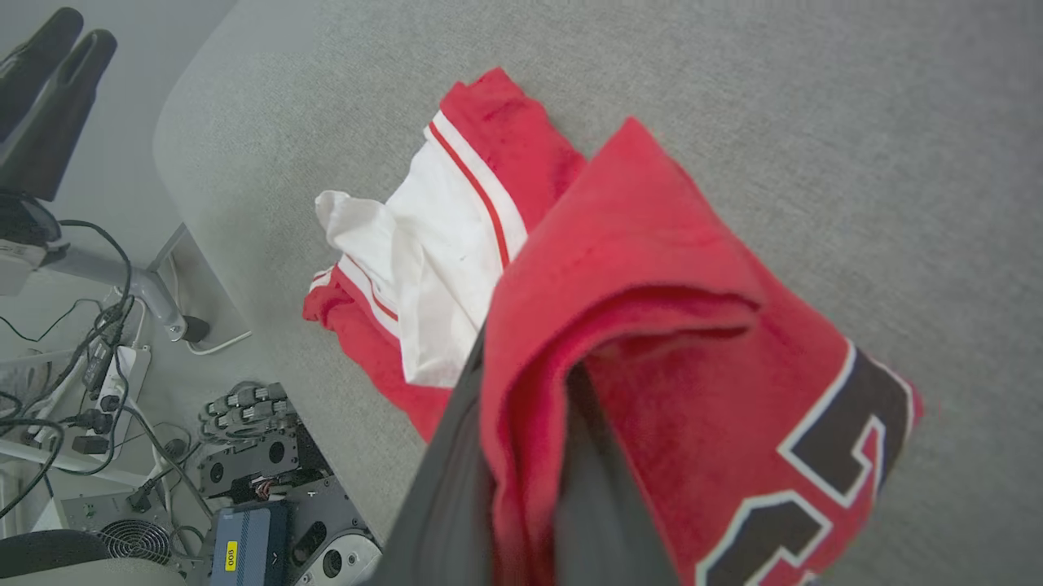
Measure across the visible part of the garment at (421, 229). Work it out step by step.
Real size ≈ 17.7 cm
Opposite edges: (350, 357), (508, 77)
Size in pixels = √((508 − 350)² + (357 − 77)²) = 322 px
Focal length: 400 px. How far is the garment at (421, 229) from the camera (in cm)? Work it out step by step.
Depth = focal length × real size / size in pixels = 400 × 17.7 / 322 = 22.0 cm
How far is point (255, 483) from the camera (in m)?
0.486
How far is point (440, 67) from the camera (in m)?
0.264
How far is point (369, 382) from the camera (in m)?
0.225
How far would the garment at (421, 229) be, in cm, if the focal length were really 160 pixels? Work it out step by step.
Depth = focal length × real size / size in pixels = 160 × 17.7 / 322 = 8.8 cm
